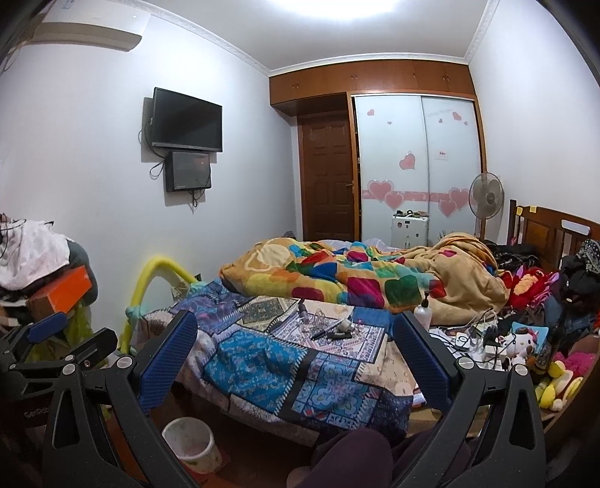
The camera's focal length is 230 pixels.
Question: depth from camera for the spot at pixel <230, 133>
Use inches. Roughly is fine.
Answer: 77 in

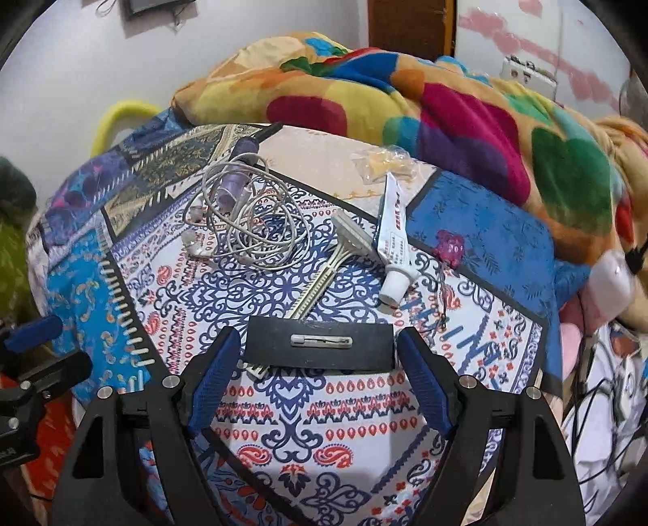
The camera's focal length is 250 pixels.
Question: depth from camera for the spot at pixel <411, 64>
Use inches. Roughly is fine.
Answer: 10 in

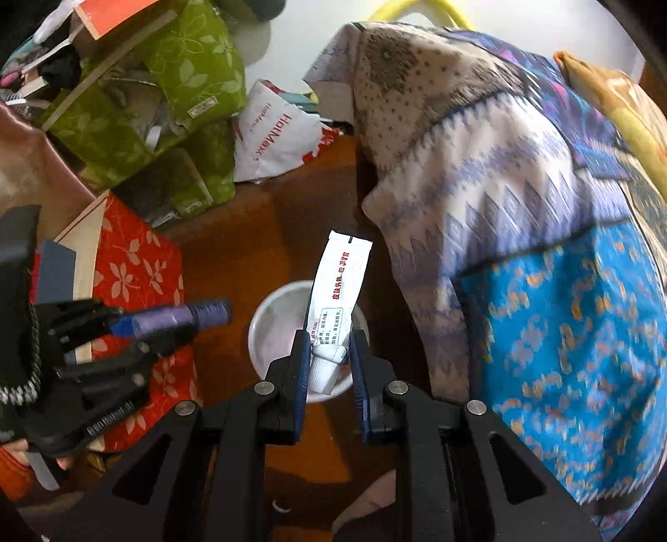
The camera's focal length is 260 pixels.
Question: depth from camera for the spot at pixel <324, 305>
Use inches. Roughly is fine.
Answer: 5 in

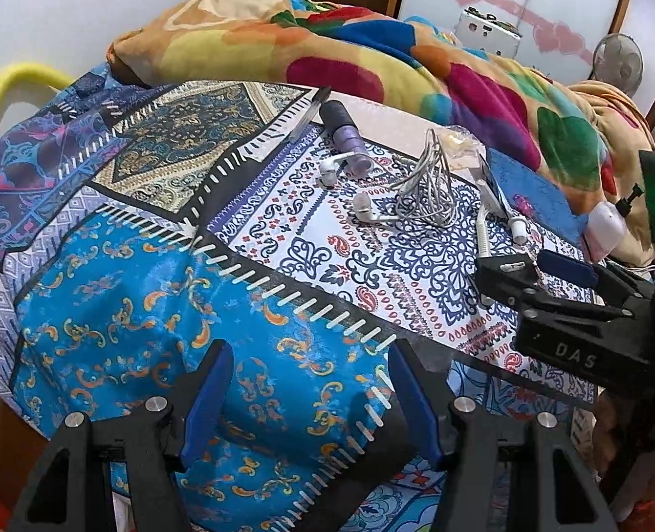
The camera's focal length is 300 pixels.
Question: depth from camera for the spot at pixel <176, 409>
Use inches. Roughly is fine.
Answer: 3 in

